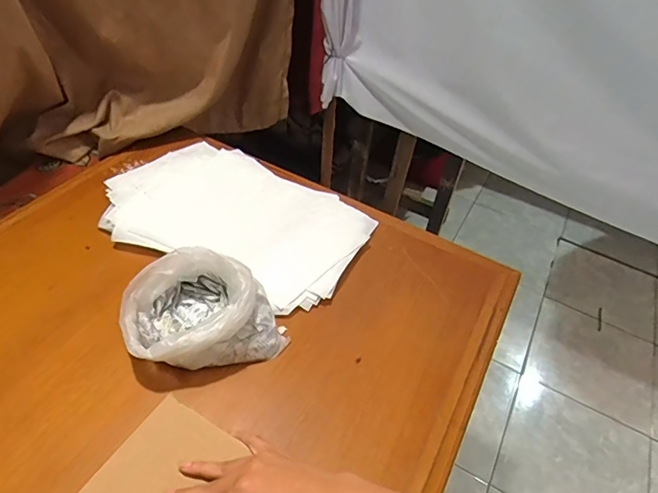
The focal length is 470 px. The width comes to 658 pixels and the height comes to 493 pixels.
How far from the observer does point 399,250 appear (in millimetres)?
805

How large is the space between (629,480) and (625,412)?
0.218m

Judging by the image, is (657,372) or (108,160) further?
(657,372)

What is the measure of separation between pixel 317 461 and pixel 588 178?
0.855 m

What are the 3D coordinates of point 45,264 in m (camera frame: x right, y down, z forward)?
(-0.437, 0.027, 0.721)

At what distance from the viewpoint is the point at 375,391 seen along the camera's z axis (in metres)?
0.622

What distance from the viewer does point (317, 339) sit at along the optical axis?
66.8 cm

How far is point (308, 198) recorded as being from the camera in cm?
86.8

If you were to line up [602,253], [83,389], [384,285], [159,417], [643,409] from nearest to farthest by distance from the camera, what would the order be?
1. [159,417]
2. [83,389]
3. [384,285]
4. [643,409]
5. [602,253]

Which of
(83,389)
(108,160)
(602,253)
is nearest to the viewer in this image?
(83,389)

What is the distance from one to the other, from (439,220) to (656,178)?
3.043 feet

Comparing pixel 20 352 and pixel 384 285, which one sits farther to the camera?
pixel 384 285

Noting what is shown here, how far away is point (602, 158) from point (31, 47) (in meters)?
1.102

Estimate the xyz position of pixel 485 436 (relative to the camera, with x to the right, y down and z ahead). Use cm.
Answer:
(46.6, 56.7, 139.5)

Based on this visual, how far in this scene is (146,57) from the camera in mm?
881

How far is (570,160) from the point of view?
1.051 metres

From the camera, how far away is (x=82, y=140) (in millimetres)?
928

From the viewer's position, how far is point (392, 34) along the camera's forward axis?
3.528 ft

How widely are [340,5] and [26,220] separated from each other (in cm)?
78.6

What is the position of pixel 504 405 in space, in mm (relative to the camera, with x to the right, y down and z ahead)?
(553, 498, 1471)

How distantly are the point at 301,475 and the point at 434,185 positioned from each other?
1.525 metres

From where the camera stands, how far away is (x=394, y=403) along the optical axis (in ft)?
2.007

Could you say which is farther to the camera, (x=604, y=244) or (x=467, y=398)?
(x=604, y=244)
